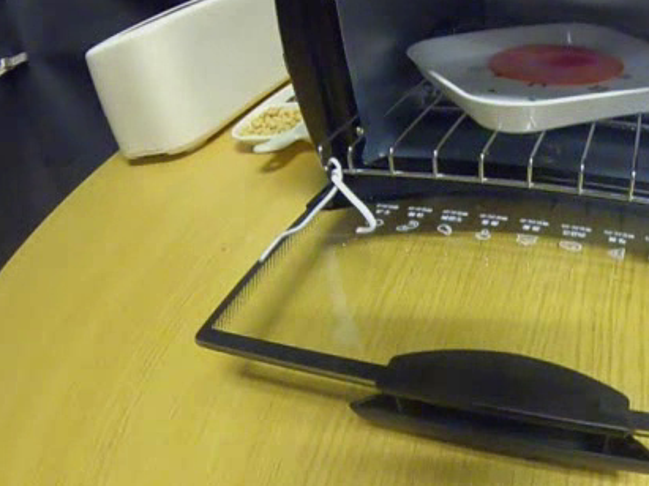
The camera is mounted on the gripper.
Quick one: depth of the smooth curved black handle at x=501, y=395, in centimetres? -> 14.6 cm
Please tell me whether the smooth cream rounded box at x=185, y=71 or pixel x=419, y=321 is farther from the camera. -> The smooth cream rounded box at x=185, y=71
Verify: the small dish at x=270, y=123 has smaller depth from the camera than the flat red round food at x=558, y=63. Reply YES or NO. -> NO
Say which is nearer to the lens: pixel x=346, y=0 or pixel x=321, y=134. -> Pixel x=346, y=0
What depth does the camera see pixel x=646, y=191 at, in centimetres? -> 20.3 cm
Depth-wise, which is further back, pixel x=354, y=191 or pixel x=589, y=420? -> Pixel x=354, y=191
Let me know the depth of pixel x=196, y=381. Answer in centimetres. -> 26.1 cm
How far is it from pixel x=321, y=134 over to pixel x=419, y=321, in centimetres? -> 12.8 cm
